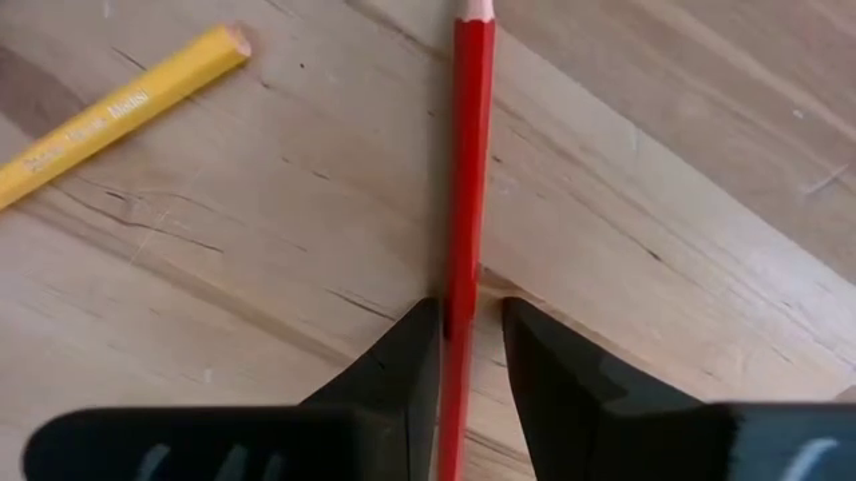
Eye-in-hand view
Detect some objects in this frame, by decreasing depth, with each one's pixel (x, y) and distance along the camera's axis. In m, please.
yellow pencil: [222, 48]; 0.084 m
red pencil: [475, 28]; 0.079 m

